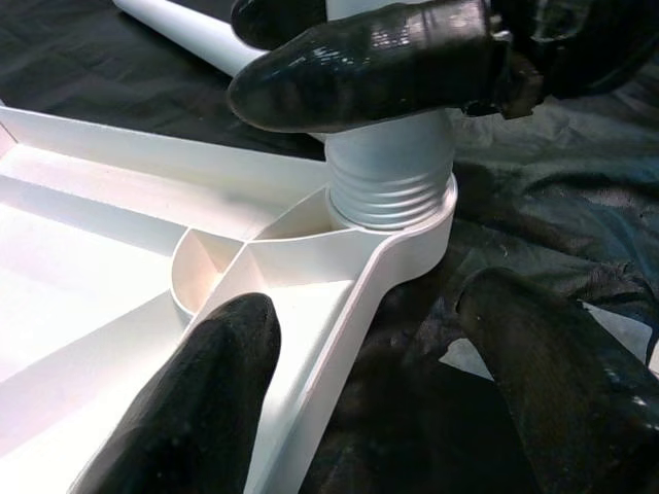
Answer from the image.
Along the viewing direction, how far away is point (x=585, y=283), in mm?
168

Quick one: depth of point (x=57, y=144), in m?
0.28

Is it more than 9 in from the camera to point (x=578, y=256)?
Nope.

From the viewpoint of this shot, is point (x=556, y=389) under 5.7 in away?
Yep.

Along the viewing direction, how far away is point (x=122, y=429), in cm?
6

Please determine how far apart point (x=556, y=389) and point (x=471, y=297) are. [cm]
3

